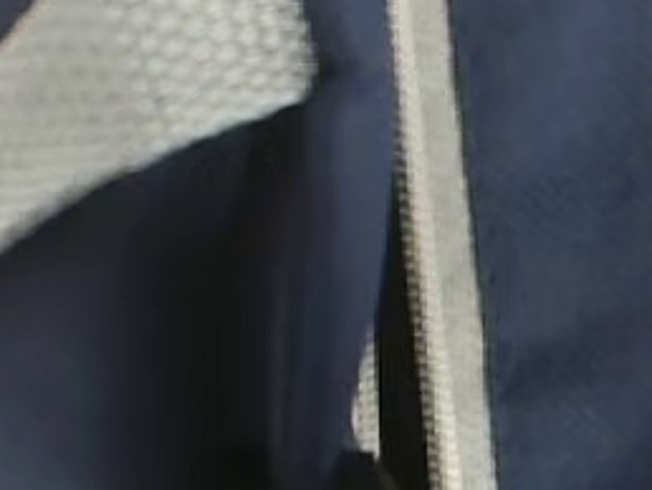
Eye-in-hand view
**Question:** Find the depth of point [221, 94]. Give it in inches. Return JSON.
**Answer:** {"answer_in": 4}

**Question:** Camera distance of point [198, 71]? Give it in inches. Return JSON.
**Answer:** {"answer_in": 4}

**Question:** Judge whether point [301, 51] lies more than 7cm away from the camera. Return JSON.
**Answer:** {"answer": true}

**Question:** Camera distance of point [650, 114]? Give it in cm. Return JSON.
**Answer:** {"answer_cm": 12}

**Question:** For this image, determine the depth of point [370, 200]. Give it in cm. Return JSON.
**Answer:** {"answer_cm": 10}

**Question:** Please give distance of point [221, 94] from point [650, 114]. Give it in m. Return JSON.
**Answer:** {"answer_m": 0.04}

